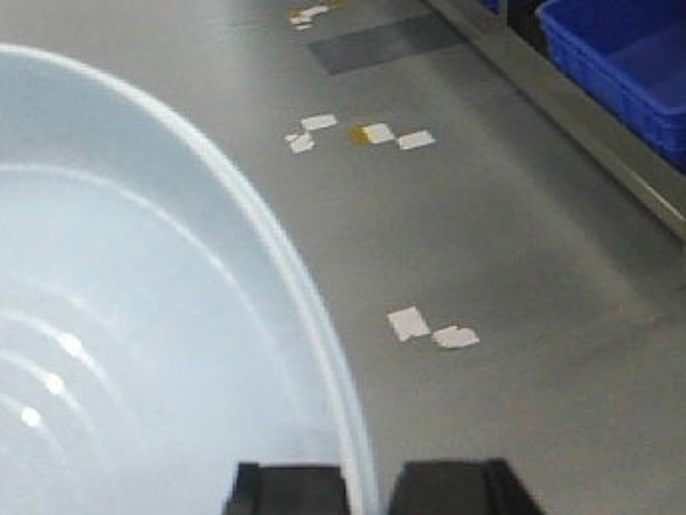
| the spot at (647, 311)/the spot at (480, 118) farther from lens | the spot at (480, 118) |
| the spot at (102, 96) z distance from camera | 0.5 feet |
| more remote of the spot at (8, 510) and the spot at (462, 54) | the spot at (462, 54) |
| range to the spot at (337, 181) | 6.2 feet |
| 3D distance between the spot at (462, 54) and the spot at (561, 138) | 1.3 feet |
| depth to the spot at (561, 138) | 6.3 feet |
